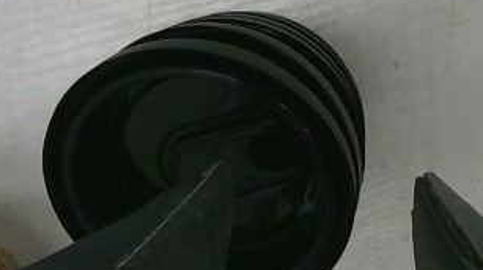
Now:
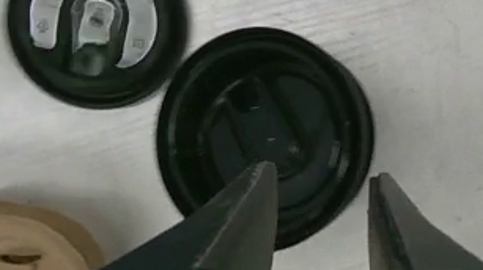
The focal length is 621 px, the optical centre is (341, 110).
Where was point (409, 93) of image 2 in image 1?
[394, 68]
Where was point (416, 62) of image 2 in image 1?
[402, 29]
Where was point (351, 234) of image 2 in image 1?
hidden
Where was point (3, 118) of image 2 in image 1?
out of view
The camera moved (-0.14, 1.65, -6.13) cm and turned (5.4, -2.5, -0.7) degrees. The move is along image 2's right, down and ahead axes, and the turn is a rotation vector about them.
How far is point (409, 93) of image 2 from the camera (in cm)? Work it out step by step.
In image 1: (394, 68)
Lens distortion: small
Without the rotation = (394, 68) rotated by (-5.4, 2.5, 0.7) degrees = (421, 127)
Disparity in y = 127 − 93 = 34 px
Pixels from centre = 127 − 110 = 17 px
Depth = (focal length × move down − pixels from centre × move ahead) ÷ disparity = (621 × 1.65 − 17 × (-6.13)) ÷ 34 = (1024.65 − (-104.21)) ÷ 34 = 1128.86 ÷ 34 = 33.2 cm
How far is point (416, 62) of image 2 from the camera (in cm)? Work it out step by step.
In image 1: (402, 29)
Lens distortion: small
Without the rotation = (402, 29) rotated by (-5.4, 2.5, 0.7) degrees = (430, 89)
Disparity in y = 89 − 62 = 27 px
Pixels from centre = 89 − 110 = -21 px
Depth = (focal length × move down − pixels from centre × move ahead) ÷ disparity = (621 × 1.65 − (-21) × (-6.13)) ÷ 27 = (1024.65 − 128.73) ÷ 27 = 895.92 ÷ 27 = 33.2 cm
